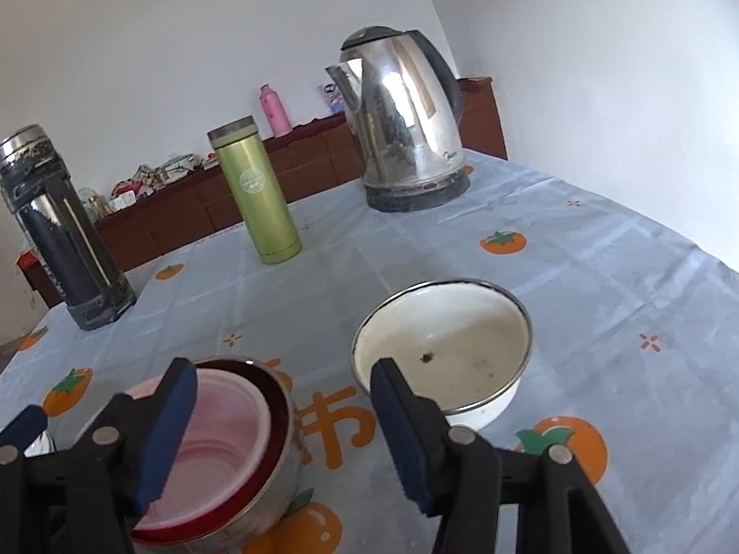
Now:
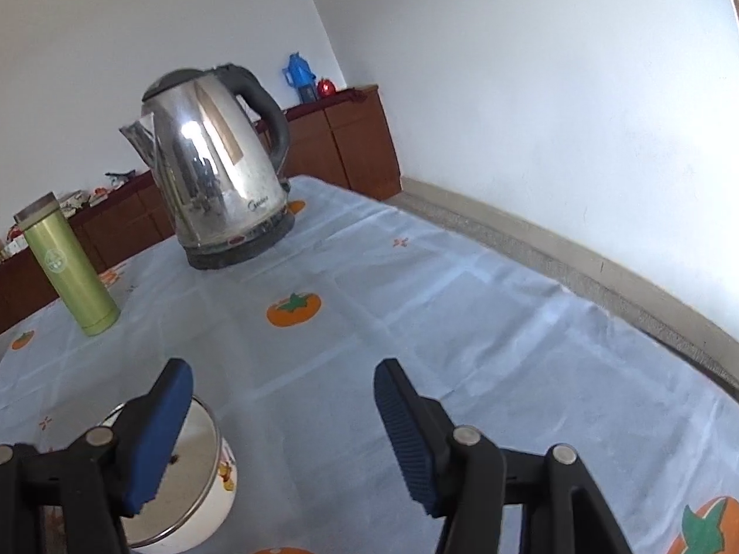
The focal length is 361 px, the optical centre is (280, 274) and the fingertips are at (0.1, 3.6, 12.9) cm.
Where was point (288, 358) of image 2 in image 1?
[514, 276]
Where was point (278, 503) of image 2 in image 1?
[547, 383]
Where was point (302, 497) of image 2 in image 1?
[563, 377]
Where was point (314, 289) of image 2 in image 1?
[516, 229]
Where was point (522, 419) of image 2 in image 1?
[693, 325]
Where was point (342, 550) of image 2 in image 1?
[603, 414]
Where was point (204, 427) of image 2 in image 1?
[506, 311]
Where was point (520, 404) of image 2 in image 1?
[690, 316]
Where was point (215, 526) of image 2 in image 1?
[505, 406]
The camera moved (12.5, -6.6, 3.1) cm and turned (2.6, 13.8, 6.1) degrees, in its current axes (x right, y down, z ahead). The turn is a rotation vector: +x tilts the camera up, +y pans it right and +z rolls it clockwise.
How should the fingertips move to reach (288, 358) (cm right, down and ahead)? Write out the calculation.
Match in image 1: (514, 276)
Lens distortion: too large to triangulate
Depth ~ 26.9 cm
Right of the camera = (x - centre x) * depth / focal length = (288 - 280) * 26.9 / 361 = 0.6 cm
Down from the camera = (y - centre y) * depth / focal length = (358 - 274) * 26.9 / 361 = 6.3 cm
From the fingertips = (right, down, depth) - fingertips = (0.6, 6.3, 26.9) - (0.1, 3.6, 12.9) = (0.5, 2.7, 14.0) cm
Between the fingers? no
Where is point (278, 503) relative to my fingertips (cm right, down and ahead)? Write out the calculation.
Match in image 1: (547, 383)
Lens distortion: too large to triangulate
Depth ~ 16.9 cm
Right of the camera ~ -0.1 cm
Down from the camera ~ 12.6 cm
From the fingertips = (right, down, depth) - fingertips = (-0.1, 12.6, 16.9) - (0.1, 3.6, 12.9) = (-0.2, 9.0, 4.0) cm
Between the fingers? no
